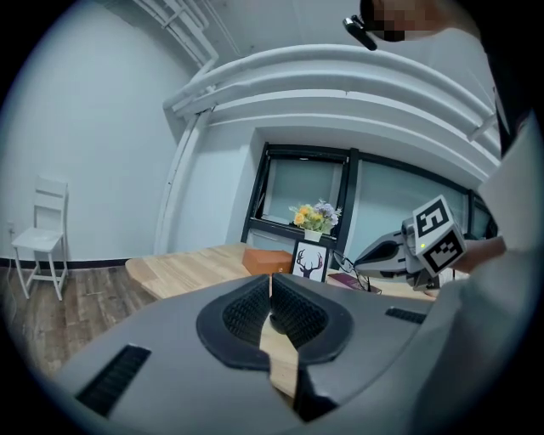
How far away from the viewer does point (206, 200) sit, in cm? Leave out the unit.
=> 120.3
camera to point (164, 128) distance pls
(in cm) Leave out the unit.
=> 110.1
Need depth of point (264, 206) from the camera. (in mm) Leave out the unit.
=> 1449
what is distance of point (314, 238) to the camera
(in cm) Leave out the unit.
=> 54.7
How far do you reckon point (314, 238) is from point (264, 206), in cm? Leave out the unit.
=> 96.0
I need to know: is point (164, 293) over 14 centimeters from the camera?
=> Yep
